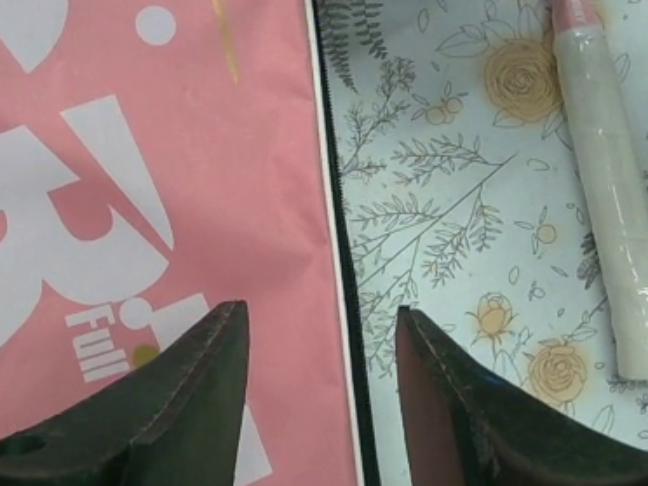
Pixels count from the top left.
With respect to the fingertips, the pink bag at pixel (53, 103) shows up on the left side of the frame.
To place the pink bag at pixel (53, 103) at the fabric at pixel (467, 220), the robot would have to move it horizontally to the right in the image.
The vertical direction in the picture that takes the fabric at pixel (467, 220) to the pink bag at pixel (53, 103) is up.
